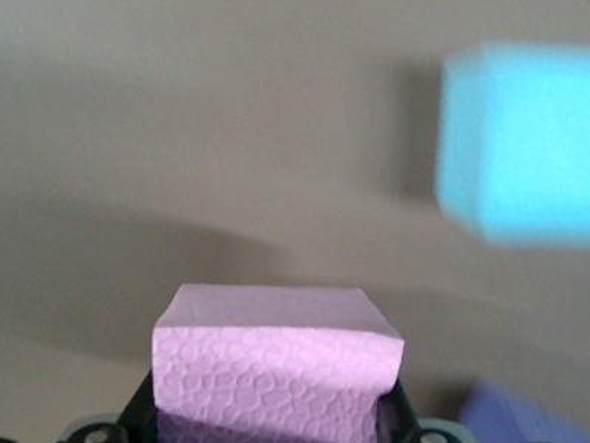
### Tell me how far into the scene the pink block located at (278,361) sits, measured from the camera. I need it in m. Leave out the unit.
0.126

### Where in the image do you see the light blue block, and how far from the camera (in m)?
(552,144), 0.191 m

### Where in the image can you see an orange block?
No orange block in view.

